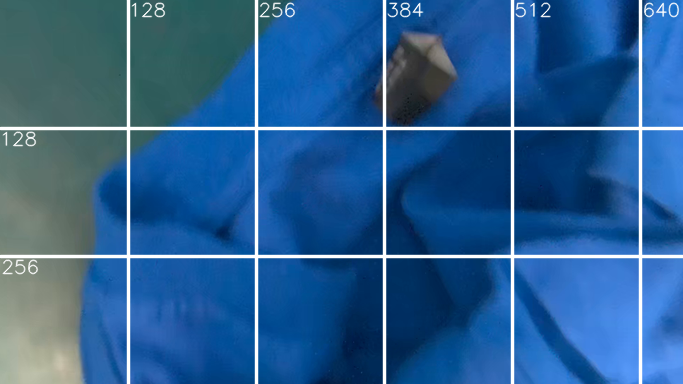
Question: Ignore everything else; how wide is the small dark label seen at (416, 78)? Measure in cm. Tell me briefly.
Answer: Something like 1.5 centimeters.

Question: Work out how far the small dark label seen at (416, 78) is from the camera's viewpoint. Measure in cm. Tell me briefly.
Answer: About 10.6 centimeters.

